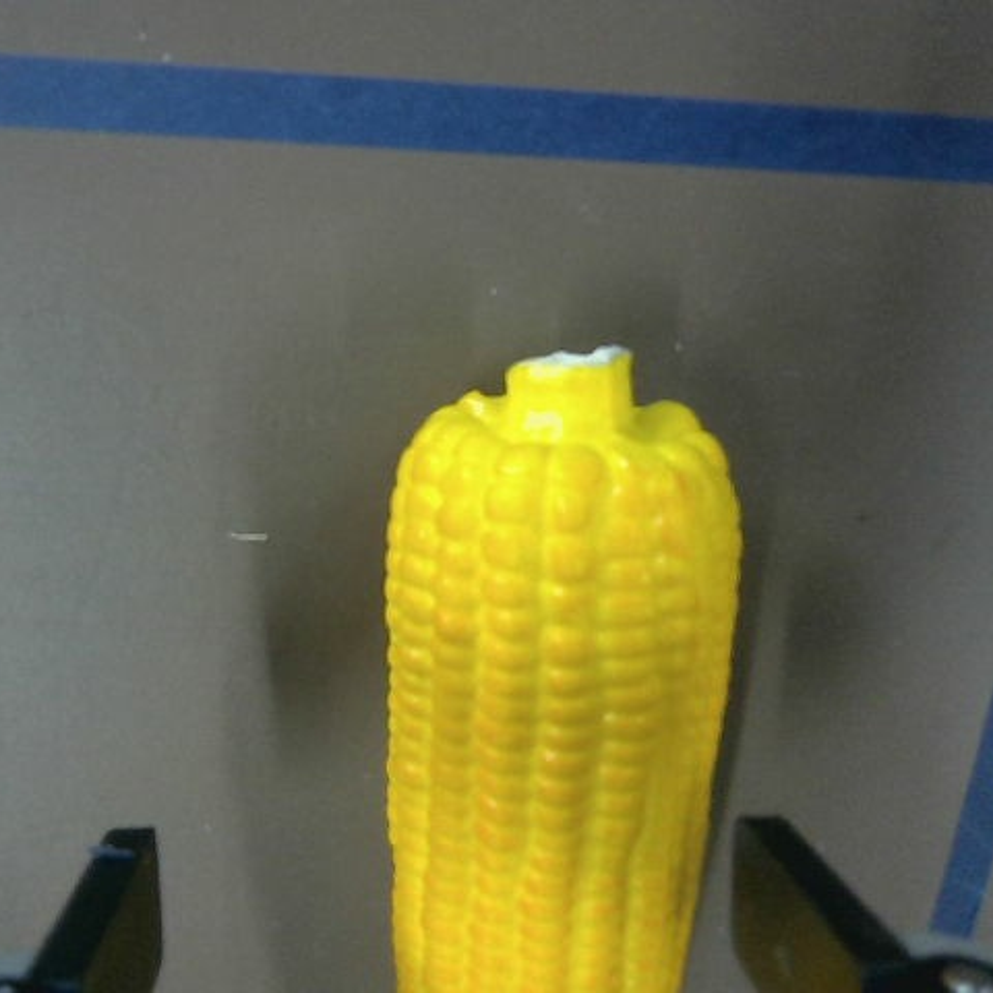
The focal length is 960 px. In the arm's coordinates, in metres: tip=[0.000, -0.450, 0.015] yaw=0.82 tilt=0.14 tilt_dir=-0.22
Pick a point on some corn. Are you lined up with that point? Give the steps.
Corn: pixel (563, 532)
Where the gripper would land: (439, 845)
Error right in the picture ≈ 0.014 m
Error up in the picture ≈ 0.060 m
Picture right, in the arm's axes = (cos(yaw), sin(yaw)) = (cos(0.82), sin(0.82)) = (0.682, 0.731)
Picture up, in the arm's axes = (-sin(yaw), cos(yaw)) = (-0.731, 0.682)
Move = error right · picture right + error up · picture up = 0.014 · (0.682, 0.731) + 0.060 · (-0.731, 0.682) = (-0.034, 0.051) m
Target = tip + move = (0.000, -0.450) + (-0.034, 0.051) = (-0.034, -0.399) m
Length of the move = √((-0.034)² + 0.051²) = 0.061 m
Lined up (within 0.02 m)? 0.061 ≥ 0.02, so no
